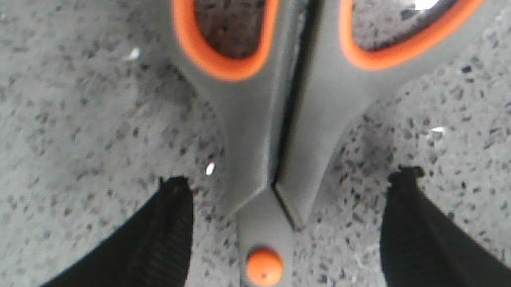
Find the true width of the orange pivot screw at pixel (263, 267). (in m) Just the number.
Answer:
0.010
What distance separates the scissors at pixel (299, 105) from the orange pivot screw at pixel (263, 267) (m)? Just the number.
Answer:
0.049
